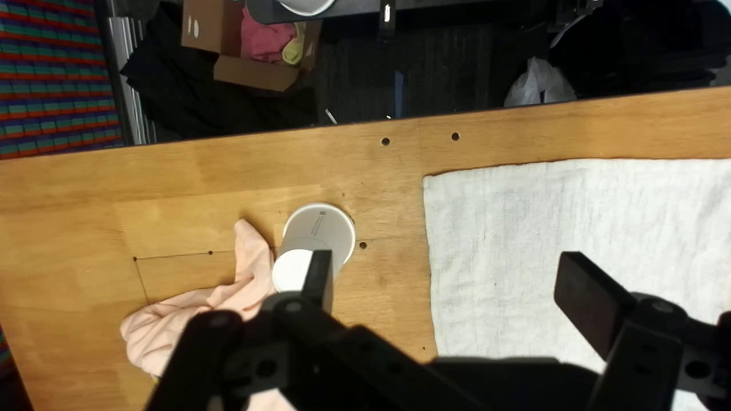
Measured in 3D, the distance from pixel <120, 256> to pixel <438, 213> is 42.4 cm.
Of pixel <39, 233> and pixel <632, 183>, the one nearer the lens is pixel <632, 183>.
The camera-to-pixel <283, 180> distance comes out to 51.9 cm.
